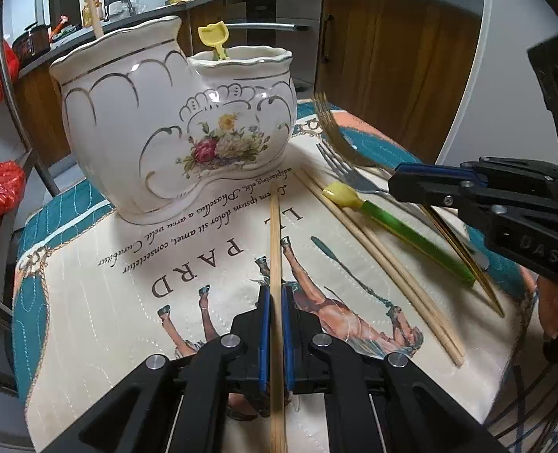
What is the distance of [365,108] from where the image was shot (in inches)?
20.86

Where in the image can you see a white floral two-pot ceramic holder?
(175, 125)

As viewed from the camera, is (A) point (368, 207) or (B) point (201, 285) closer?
(B) point (201, 285)

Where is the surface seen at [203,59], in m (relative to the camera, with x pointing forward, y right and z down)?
(0.152, -0.059, -0.136)

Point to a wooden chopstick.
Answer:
(276, 234)

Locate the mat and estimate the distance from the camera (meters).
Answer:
[101,293], 0.119 meters

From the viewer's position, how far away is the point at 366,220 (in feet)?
0.553

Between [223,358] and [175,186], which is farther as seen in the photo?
[175,186]

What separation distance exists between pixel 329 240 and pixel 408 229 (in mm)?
63

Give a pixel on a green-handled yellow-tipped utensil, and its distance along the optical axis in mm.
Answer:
(394, 223), 162 mm

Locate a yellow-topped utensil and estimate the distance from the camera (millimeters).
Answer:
(216, 43), 154 millimeters

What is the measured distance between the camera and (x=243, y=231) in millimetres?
157

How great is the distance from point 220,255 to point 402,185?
117 millimetres

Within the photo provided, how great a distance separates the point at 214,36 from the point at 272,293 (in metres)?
0.206

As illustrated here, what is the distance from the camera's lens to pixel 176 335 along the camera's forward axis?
0.109 m

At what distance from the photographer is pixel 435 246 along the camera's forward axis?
15.2 centimetres

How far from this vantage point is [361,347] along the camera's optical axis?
10.9 centimetres

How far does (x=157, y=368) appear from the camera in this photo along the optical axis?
5.9 centimetres

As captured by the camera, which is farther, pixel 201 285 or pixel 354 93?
pixel 354 93

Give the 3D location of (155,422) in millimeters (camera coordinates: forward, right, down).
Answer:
(42, -34, 53)

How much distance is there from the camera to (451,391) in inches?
3.38

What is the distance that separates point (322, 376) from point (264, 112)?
14.9cm
